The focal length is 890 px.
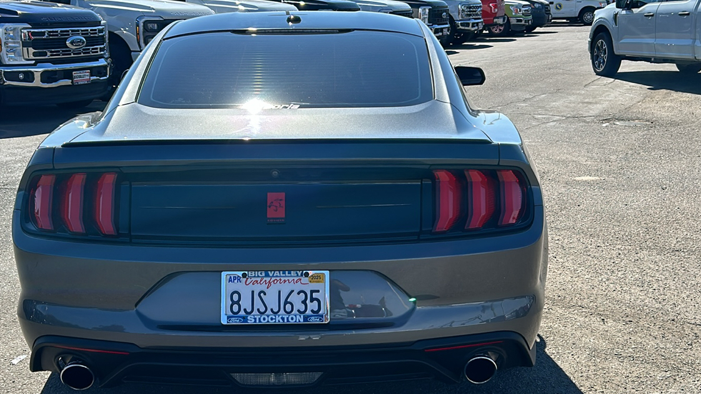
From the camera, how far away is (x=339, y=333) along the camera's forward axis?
2900mm

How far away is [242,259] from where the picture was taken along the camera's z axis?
9.47 ft

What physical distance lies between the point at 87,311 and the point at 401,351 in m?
1.06

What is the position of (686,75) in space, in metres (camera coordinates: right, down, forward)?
(6.33, -2.30, 17.01)

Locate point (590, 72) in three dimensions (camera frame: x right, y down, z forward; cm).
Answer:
(470, -245, 1766)

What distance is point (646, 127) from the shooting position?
10.8 meters

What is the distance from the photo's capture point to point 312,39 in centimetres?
420

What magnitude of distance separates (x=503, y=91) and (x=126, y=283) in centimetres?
1228

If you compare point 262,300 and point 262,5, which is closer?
point 262,300

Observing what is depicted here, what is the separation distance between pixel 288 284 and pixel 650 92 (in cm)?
1268

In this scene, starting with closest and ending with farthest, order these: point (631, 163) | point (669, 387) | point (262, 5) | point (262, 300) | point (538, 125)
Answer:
point (262, 300) → point (669, 387) → point (631, 163) → point (538, 125) → point (262, 5)

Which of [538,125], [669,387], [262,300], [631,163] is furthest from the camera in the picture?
[538,125]

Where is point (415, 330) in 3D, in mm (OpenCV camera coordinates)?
(212, 439, 2941)

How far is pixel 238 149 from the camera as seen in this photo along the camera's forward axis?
2946 mm

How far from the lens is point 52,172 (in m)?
3.06

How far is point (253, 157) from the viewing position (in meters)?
2.91

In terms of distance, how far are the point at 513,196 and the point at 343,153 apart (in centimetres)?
63

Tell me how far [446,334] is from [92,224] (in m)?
1.25

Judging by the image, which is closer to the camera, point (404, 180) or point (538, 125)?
point (404, 180)

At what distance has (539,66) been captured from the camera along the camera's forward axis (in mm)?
19022

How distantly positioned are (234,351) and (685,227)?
13.9ft

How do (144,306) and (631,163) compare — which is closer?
(144,306)

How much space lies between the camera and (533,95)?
14.1 m
